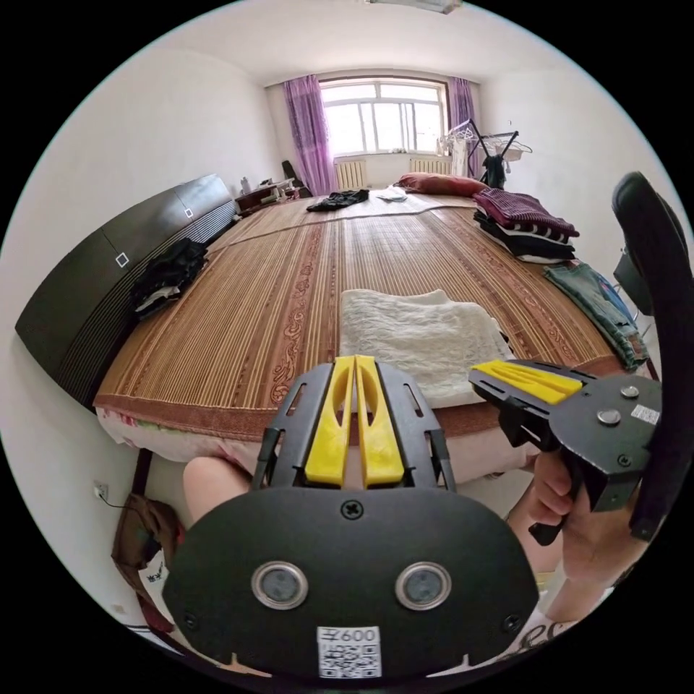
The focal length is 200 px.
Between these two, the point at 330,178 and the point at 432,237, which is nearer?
the point at 432,237

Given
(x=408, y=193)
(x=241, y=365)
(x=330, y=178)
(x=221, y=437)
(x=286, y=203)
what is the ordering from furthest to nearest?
(x=330, y=178)
(x=286, y=203)
(x=408, y=193)
(x=241, y=365)
(x=221, y=437)

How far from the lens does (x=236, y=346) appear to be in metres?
0.684

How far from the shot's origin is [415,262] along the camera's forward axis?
871mm

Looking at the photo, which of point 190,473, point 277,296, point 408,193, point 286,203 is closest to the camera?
point 190,473

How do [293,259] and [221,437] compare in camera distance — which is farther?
[293,259]

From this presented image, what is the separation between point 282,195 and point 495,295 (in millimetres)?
3588

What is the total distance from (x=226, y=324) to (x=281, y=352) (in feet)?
1.207

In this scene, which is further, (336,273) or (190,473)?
(336,273)

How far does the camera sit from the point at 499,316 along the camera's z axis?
23.66 inches

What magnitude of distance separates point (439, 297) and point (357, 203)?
1.658m

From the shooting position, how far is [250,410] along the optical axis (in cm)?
51.6

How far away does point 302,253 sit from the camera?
107.2 centimetres

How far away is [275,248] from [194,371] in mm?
955

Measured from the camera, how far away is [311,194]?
4428 mm

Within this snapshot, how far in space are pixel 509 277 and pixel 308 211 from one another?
185.6 centimetres

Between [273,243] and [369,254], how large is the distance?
771mm

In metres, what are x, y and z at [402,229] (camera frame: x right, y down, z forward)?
(0.323, -0.789, 1.125)

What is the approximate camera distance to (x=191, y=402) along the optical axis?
0.553 meters

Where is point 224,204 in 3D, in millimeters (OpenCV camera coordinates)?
(-1858, -2193, 2151)

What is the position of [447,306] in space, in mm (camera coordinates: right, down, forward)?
(298, -150, 582)

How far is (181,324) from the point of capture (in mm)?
844

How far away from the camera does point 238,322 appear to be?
77.1 cm
